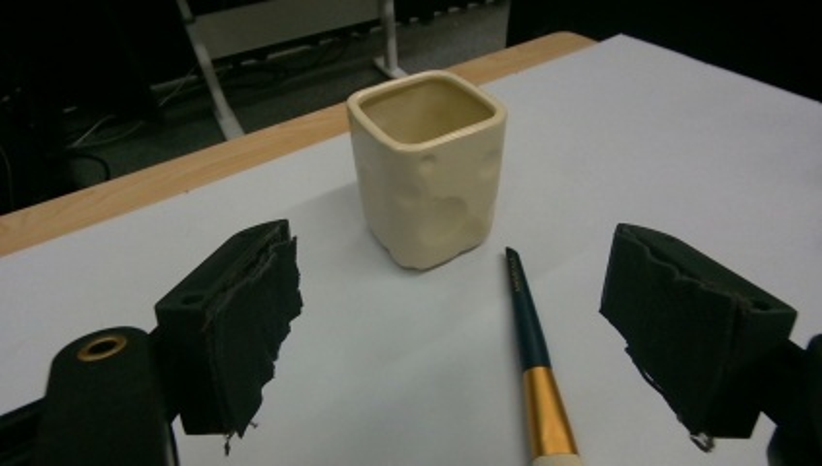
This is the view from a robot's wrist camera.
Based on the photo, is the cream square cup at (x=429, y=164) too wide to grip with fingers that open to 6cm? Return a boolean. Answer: True
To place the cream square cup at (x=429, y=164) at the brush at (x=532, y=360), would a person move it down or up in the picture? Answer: down
